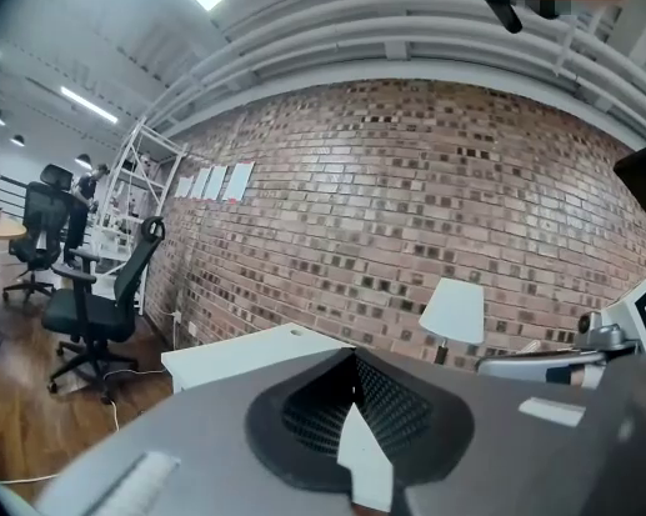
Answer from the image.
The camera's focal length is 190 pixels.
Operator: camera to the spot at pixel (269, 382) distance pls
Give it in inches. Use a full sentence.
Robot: The camera sees the spot at pixel (269, 382) at a depth of 2.7 inches.
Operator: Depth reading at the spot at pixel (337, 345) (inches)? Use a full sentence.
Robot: The z-distance from the camera to the spot at pixel (337, 345) is 29.1 inches.
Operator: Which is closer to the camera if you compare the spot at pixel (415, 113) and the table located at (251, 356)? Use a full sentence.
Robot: Of the spot at pixel (415, 113) and the table located at (251, 356), the lower depth value goes to the table located at (251, 356).
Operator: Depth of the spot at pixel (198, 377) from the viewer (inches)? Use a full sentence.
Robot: In this image, the depth of the spot at pixel (198, 377) is roughly 13.7 inches.
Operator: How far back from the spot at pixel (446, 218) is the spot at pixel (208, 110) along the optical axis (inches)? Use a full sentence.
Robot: Behind the spot at pixel (446, 218), at a greater camera distance, sits the spot at pixel (208, 110), by 46.5 inches.
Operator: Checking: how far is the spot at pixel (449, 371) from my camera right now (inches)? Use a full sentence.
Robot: The image puts the spot at pixel (449, 371) at a depth of 2.5 inches.
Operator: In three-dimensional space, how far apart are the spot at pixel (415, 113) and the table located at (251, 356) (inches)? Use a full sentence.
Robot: Going straight from the spot at pixel (415, 113) to the table located at (251, 356) covers 53.0 inches.
